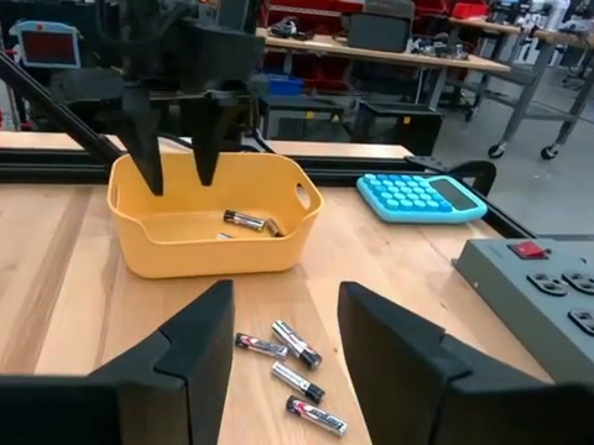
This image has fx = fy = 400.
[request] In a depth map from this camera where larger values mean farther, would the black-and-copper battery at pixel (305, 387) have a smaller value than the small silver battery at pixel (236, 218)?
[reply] yes
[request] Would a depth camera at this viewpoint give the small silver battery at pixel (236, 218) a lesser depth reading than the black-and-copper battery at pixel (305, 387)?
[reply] no
